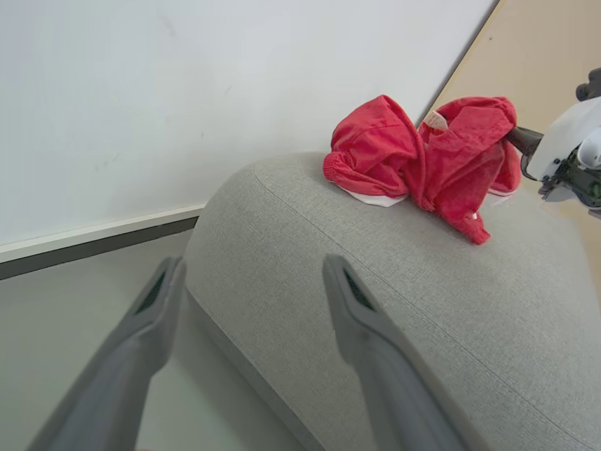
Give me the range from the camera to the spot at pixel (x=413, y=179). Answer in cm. Approx. 49 cm
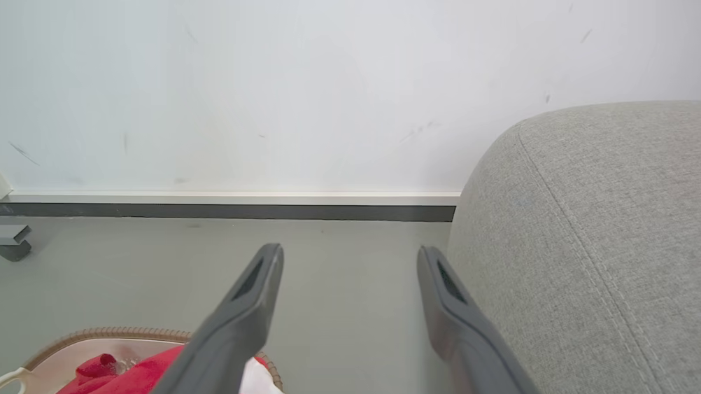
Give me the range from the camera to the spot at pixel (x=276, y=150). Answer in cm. Approx. 66 cm
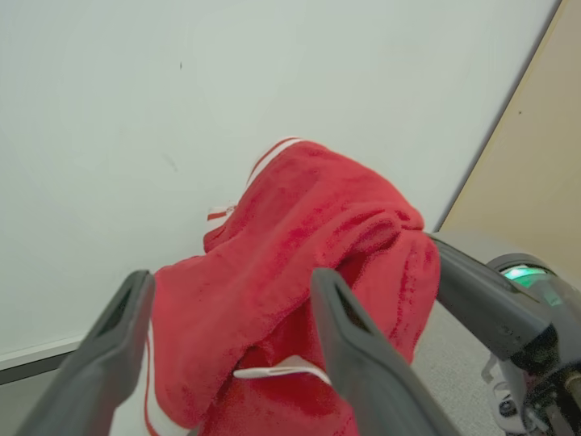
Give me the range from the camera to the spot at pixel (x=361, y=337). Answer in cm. Approx. 9 cm
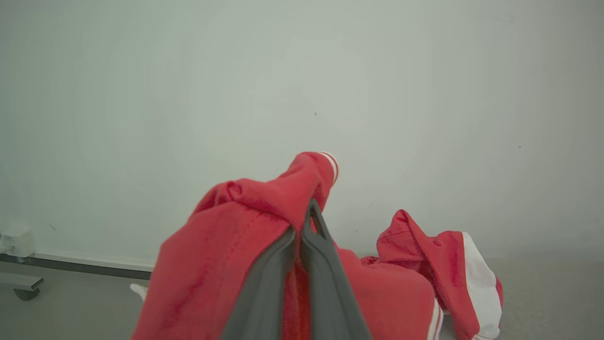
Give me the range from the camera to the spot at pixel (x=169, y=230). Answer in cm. Approx. 72 cm
